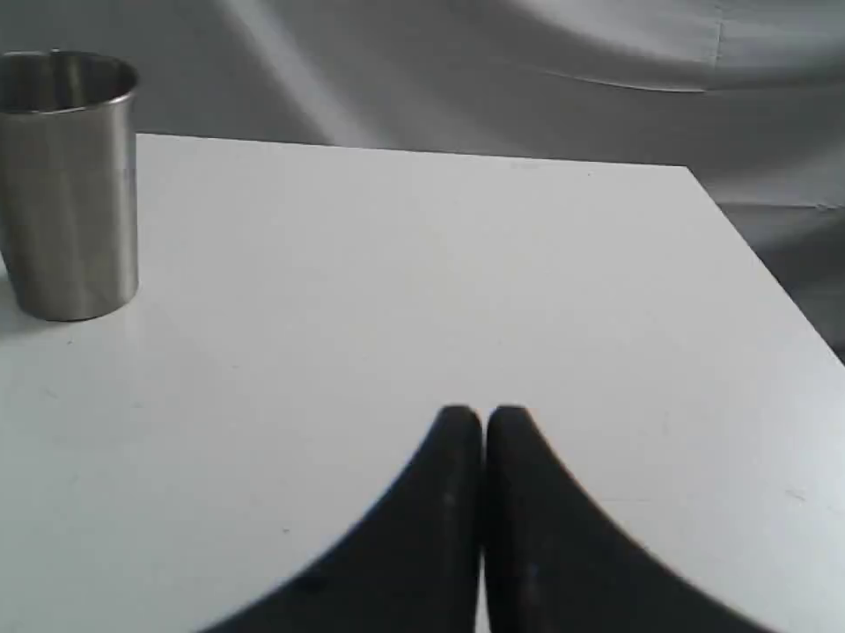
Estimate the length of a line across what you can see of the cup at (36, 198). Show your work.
True size ≈ 13.9 cm
Edge pixels: (36, 52), (36, 316)
Size in the image = 316 - 52 = 264 px
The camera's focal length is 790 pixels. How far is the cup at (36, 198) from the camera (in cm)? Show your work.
Distance from the camera = focal length × true size / size in the image = 790 × 13.9 / 264 = 41.6 cm
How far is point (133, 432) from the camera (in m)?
0.359
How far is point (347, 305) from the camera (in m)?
0.471
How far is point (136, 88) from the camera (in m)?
0.395
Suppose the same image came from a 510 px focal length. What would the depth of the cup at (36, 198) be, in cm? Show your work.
Distance from the camera = focal length × true size / size in the image = 510 × 13.9 / 264 = 26.9 cm
